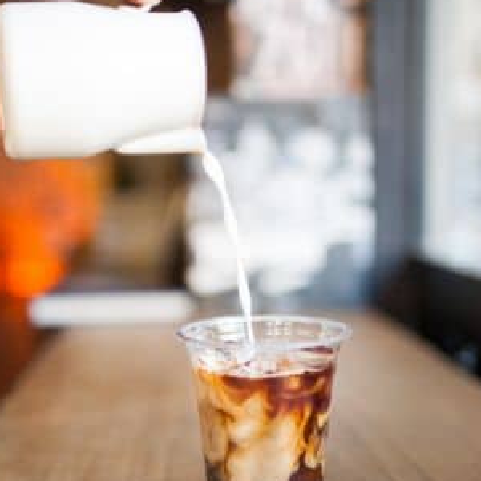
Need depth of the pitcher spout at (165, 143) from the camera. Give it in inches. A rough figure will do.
Around 33 in.

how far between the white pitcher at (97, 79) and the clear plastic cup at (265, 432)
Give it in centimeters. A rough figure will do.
Around 21 cm.

